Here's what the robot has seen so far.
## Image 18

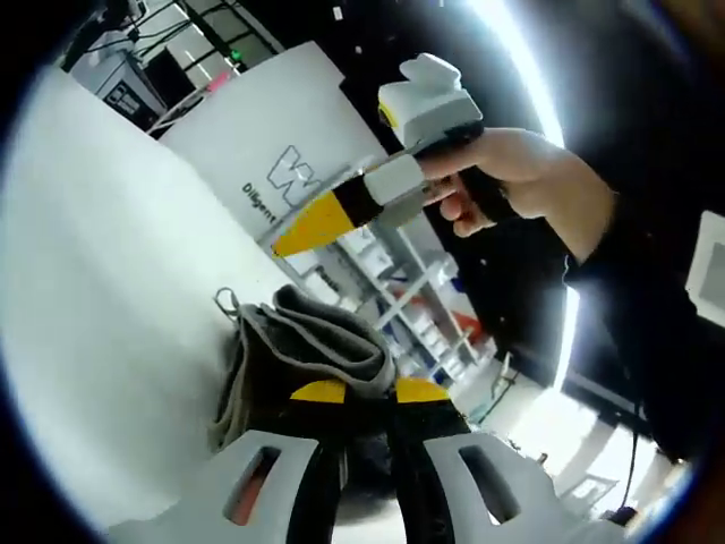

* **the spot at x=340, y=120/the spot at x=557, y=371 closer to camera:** The spot at x=340, y=120.
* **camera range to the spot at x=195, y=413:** 0.09 m.
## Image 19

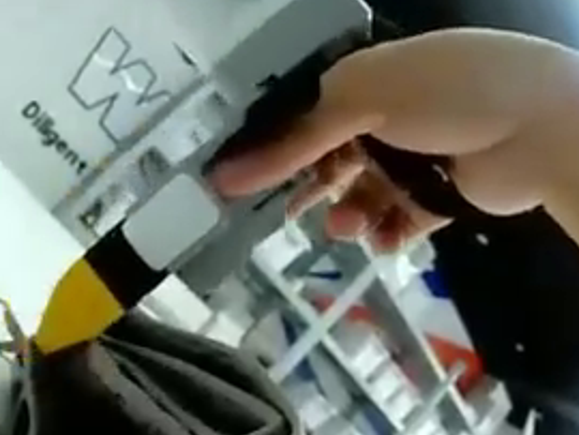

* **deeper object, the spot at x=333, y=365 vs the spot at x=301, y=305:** The spot at x=333, y=365.
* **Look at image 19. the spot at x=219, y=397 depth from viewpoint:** 0.12 m.
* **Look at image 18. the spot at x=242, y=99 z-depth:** 1.88 m.
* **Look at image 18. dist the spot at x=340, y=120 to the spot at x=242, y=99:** 1.24 m.
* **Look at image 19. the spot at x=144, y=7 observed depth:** 2.54 m.
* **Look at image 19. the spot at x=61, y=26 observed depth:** 2.29 m.
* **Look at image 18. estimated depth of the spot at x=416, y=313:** 3.24 m.
